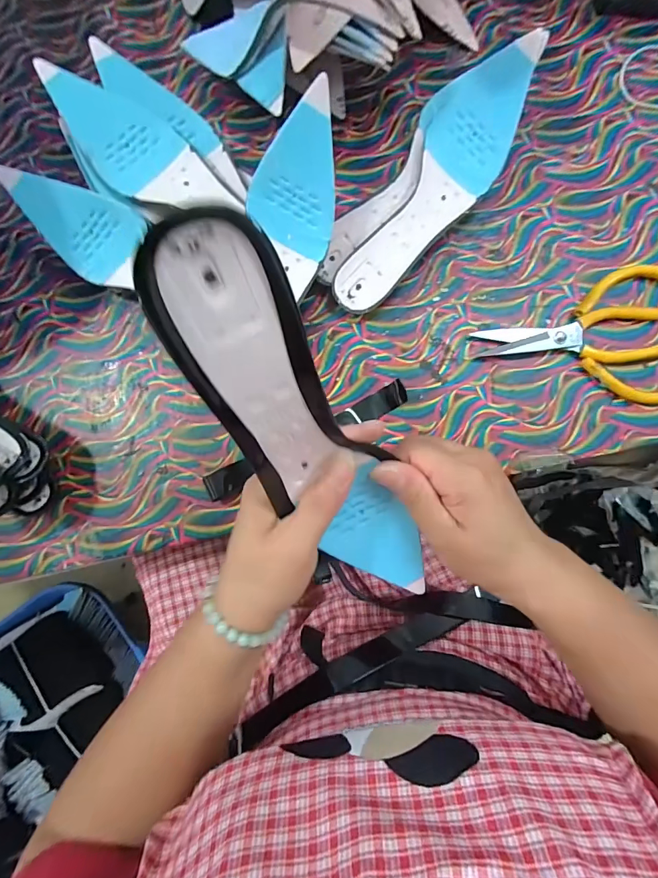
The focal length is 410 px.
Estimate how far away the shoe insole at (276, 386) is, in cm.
21.3
